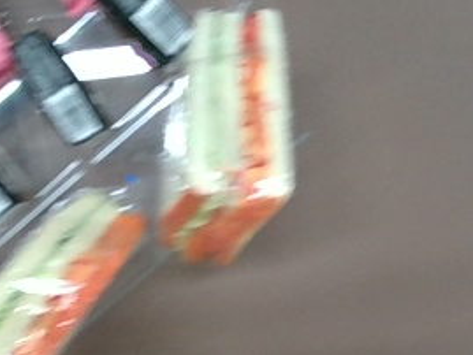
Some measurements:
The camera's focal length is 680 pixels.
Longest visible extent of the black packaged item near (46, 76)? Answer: 2.8 inches
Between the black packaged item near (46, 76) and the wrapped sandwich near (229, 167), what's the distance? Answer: 6.2 inches
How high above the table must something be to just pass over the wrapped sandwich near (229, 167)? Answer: 10.0 inches
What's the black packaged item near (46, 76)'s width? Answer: 1.1 inches
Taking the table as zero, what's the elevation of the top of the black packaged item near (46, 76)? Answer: 5.7 inches
